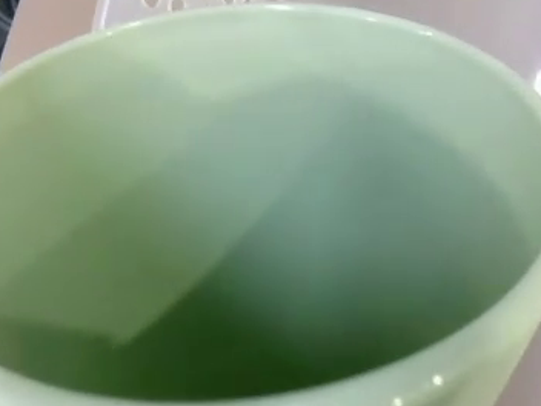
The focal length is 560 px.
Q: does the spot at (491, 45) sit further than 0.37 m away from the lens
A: No.
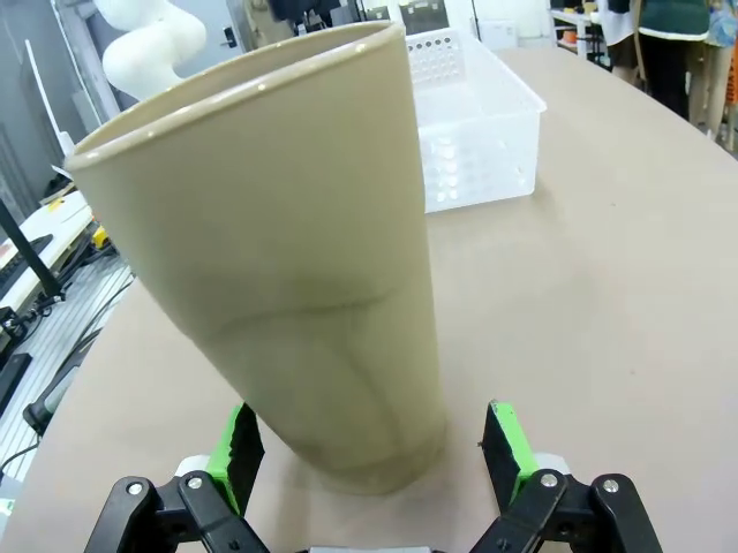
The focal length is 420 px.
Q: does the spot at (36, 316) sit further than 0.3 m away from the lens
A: Yes.
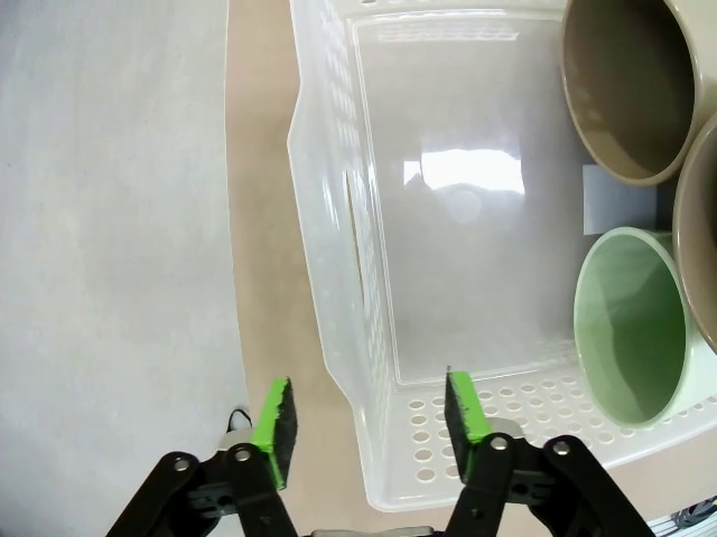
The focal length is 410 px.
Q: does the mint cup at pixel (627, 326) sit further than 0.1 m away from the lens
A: Yes.
